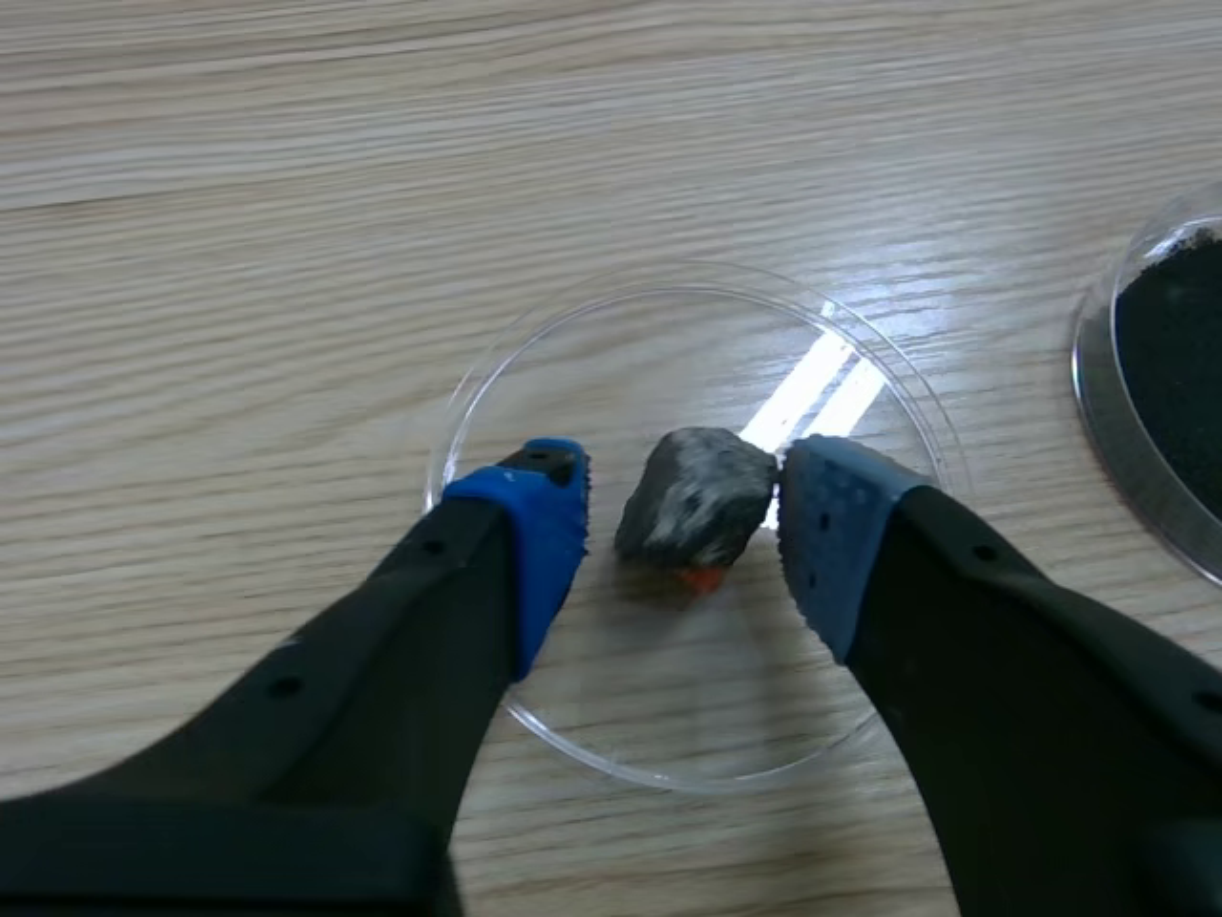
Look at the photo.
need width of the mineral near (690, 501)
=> 2.2 cm, roughly.
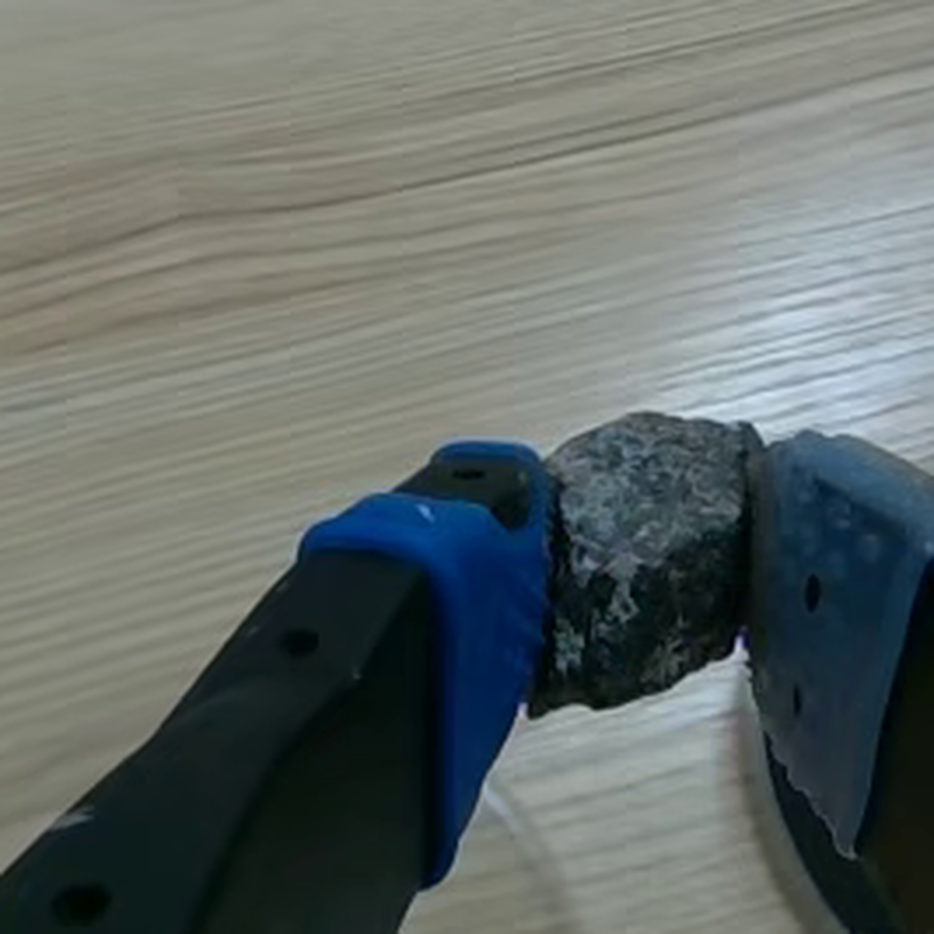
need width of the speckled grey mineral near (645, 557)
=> 1.9 cm, roughly.
